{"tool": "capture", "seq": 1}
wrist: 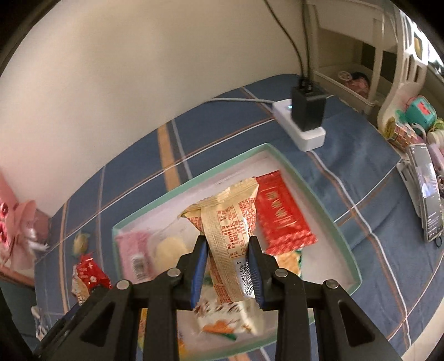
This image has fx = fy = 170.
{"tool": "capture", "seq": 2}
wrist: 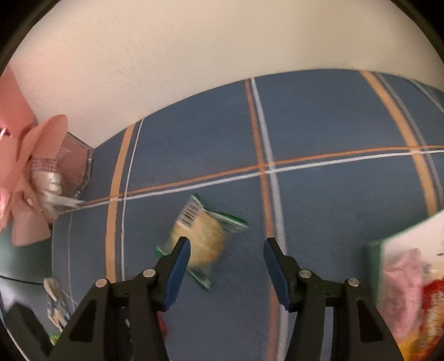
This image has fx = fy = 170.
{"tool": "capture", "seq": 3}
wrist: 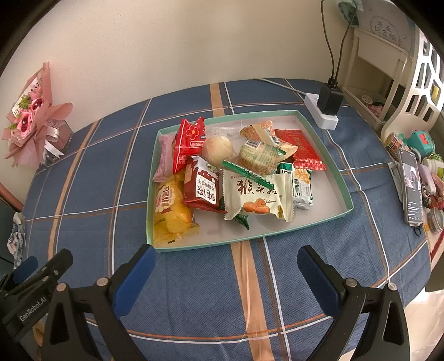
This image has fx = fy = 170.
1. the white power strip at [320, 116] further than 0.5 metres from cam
No
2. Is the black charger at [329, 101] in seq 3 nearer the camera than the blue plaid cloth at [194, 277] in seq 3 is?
No
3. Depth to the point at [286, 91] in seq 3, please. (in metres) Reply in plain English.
The depth of the point at [286, 91] in seq 3 is 0.392 metres.
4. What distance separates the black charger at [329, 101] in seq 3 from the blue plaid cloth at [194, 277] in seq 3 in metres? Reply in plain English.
The distance of the black charger at [329, 101] in seq 3 from the blue plaid cloth at [194, 277] in seq 3 is about 0.397 metres.
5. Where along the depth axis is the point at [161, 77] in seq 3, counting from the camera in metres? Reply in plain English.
By my estimate, the point at [161, 77] in seq 3 is 0.397 metres from the camera.
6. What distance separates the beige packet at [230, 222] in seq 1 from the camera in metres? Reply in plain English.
The camera sees the beige packet at [230, 222] in seq 1 at a depth of 0.114 metres.
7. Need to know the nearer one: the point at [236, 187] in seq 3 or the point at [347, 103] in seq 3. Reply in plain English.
For the point at [236, 187] in seq 3 versus the point at [347, 103] in seq 3, closer to the camera is the point at [236, 187] in seq 3.
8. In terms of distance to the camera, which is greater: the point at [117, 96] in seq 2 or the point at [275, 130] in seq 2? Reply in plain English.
Of the point at [117, 96] in seq 2 and the point at [275, 130] in seq 2, the more remote from the camera is the point at [117, 96] in seq 2.
